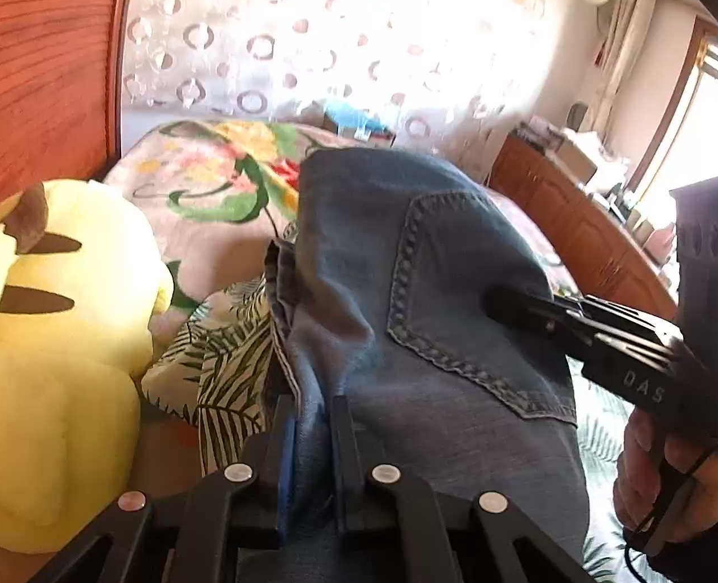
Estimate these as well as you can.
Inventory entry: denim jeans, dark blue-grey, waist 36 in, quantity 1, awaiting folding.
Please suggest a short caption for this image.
Grippers handling denim jeans over a bed
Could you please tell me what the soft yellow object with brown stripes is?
A plush toy
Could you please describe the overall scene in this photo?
A pair of dark denim jeans is held up by black grippers above a bed with floral and leaf-patterned fabric. A yellow plush toy sits on the left, and a wooden cabinet with assorted items on top stands near a bright window on the right. The far wall is pale with a pattern of circles.
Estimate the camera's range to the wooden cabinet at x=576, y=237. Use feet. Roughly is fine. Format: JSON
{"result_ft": 5}
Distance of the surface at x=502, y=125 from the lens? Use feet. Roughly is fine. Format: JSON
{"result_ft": 6}
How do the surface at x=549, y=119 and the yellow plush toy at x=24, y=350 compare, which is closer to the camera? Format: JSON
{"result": "yellow plush toy at x=24, y=350"}
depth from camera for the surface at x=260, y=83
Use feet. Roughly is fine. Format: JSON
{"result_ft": 5}
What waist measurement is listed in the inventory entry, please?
36 in
